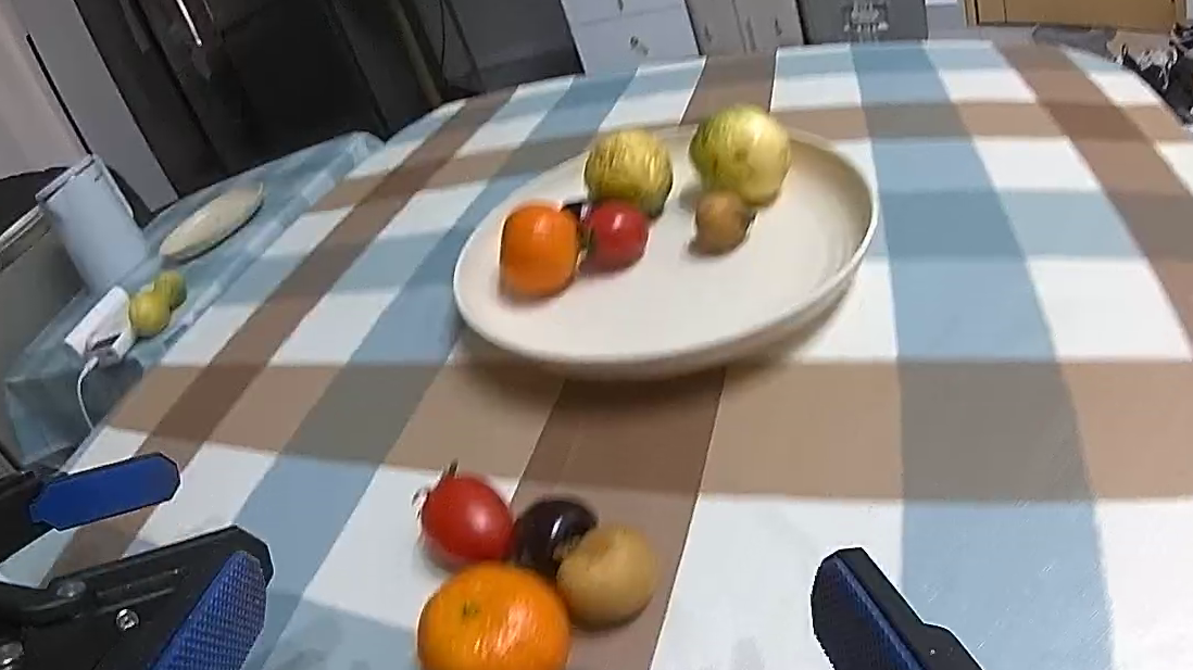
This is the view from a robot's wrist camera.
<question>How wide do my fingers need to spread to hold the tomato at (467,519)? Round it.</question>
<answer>3 cm</answer>
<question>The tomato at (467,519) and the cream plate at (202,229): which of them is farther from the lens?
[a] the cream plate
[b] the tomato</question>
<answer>a</answer>
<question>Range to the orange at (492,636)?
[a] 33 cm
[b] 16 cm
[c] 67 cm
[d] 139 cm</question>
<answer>b</answer>
